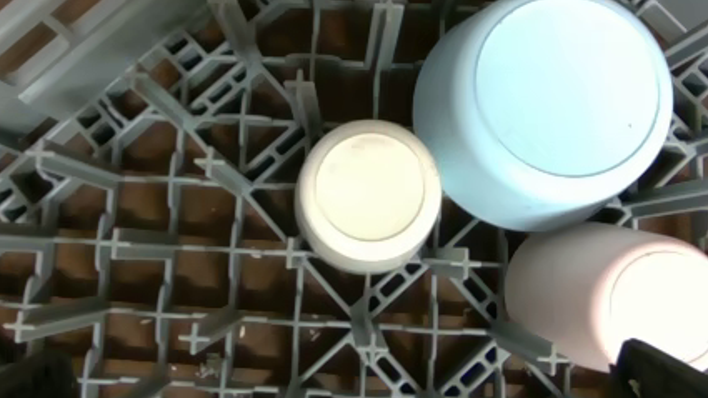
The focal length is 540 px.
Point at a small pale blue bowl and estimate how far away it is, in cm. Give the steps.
Position in the image: (543, 85)
Endpoints: (485, 10), (603, 202)
Size in pixels = sqrt((603 - 485)^2 + (202 - 10)^2) = 225 px
True size: about 9.8 cm
Depth = focal length * true size / size in pixels = 540 * 9.8 / 225 = 23.5 cm
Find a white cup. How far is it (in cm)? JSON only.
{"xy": [610, 285], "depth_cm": 21.9}
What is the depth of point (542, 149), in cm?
23.0
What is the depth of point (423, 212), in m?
0.220
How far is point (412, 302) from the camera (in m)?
0.311
